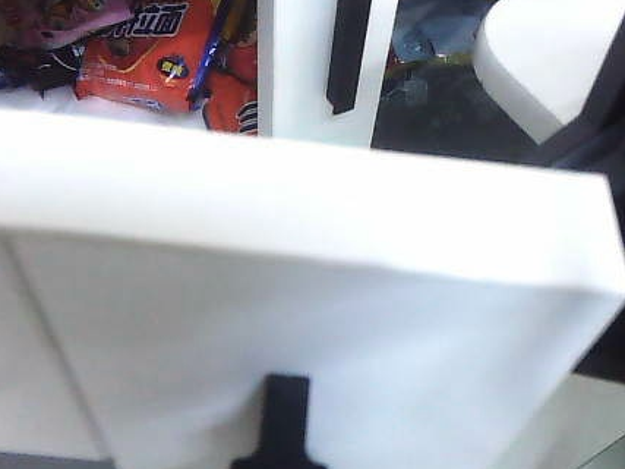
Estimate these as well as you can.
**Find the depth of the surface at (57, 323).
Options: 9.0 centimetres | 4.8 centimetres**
9.0 centimetres

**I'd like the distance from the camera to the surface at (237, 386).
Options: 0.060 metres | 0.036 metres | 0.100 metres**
0.100 metres

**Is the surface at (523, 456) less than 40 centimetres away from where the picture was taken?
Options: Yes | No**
No

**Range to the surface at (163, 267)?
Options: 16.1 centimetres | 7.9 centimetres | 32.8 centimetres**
7.9 centimetres

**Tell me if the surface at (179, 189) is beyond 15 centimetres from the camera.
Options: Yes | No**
No

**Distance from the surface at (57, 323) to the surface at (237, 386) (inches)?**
1.1 inches

